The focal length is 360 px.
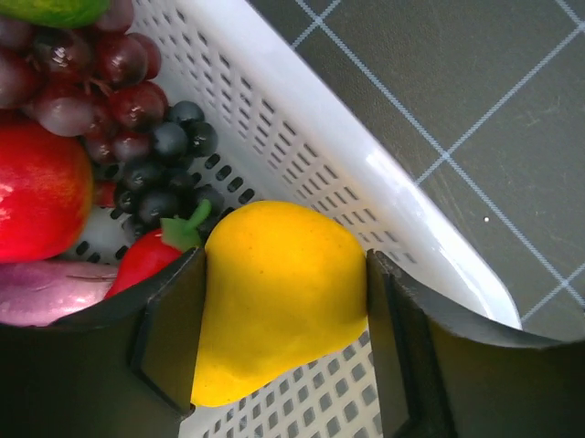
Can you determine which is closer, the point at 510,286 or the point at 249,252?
the point at 249,252

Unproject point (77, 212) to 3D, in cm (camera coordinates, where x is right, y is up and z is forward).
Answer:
(-9.8, 0.3, 16.1)

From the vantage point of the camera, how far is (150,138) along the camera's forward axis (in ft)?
0.507

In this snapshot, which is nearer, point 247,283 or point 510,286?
point 247,283

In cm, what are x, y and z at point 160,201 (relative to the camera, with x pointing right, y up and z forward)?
(-6.1, 0.8, 16.3)

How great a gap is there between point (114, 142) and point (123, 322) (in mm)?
104

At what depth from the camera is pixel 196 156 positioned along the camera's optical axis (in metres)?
0.175

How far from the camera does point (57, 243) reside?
163 millimetres

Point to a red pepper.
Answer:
(146, 260)

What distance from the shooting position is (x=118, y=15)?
0.127m

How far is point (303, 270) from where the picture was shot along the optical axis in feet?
0.393

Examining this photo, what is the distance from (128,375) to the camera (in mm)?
73

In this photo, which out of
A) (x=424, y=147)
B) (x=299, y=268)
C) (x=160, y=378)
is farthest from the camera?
(x=424, y=147)

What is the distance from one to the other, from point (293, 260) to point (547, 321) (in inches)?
7.63

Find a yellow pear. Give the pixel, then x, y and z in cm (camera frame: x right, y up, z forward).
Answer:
[274, 310], at (-0.6, -3.0, 11.8)

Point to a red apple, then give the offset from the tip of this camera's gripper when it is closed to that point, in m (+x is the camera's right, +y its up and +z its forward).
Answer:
(37, 192), offset (-0.103, 0.029, -0.004)

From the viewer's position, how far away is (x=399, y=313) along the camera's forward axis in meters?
0.100

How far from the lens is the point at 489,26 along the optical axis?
0.206 metres

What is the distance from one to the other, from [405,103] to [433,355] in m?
0.170

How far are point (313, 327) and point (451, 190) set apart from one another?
14.1 cm
